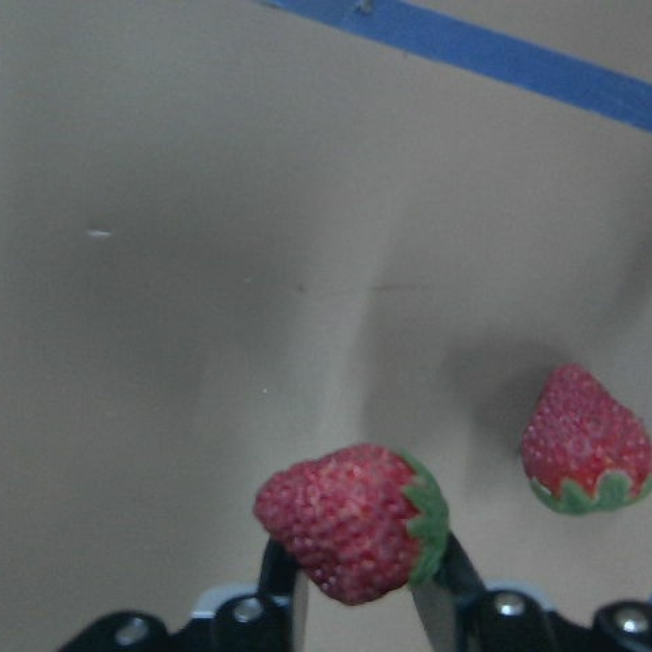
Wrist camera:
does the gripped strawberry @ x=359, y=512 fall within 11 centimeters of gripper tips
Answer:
yes
